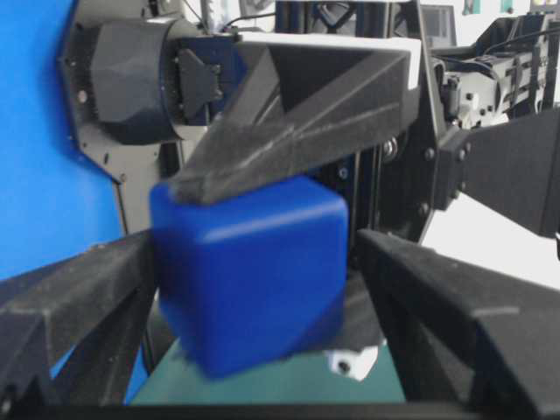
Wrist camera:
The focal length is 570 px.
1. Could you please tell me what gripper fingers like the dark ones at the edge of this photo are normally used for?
They are normally used for grasping and holding objects.
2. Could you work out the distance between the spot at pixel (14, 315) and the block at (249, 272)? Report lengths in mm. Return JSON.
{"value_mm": 51}
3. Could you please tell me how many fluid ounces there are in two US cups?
There are 16 US fluid ounces in two US cups.
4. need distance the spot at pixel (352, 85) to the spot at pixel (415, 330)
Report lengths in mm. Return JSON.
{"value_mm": 71}
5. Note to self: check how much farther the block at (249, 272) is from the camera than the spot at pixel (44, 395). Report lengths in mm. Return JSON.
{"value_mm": 41}
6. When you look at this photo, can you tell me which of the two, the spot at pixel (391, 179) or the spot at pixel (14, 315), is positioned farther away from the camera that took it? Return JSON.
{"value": "spot at pixel (391, 179)"}
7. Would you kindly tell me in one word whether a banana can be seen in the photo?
No
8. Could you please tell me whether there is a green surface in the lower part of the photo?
Yes, there is.
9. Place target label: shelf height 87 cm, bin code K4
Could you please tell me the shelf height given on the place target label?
87 cm
